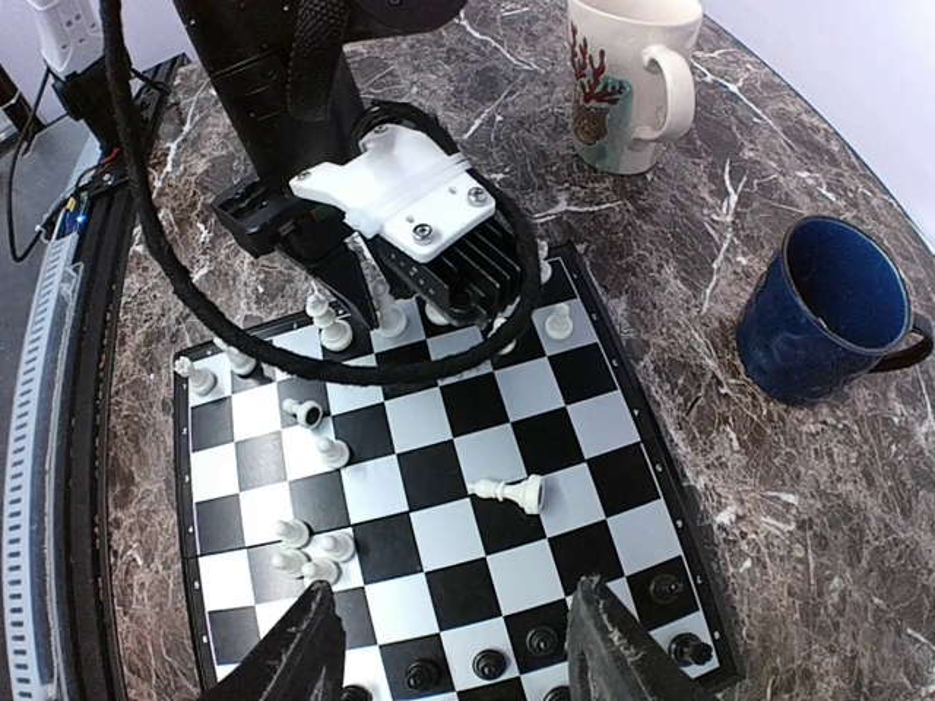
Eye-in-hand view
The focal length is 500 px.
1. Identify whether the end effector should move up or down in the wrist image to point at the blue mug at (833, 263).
up
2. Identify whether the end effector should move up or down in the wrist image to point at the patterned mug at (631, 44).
up
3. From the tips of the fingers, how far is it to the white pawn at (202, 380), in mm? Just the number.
252
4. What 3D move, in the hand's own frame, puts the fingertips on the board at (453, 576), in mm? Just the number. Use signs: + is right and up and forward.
-1, -111, 98
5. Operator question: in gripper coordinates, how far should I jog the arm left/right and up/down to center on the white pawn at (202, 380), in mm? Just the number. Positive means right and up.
-159, -53
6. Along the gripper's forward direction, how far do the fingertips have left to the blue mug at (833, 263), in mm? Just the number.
179
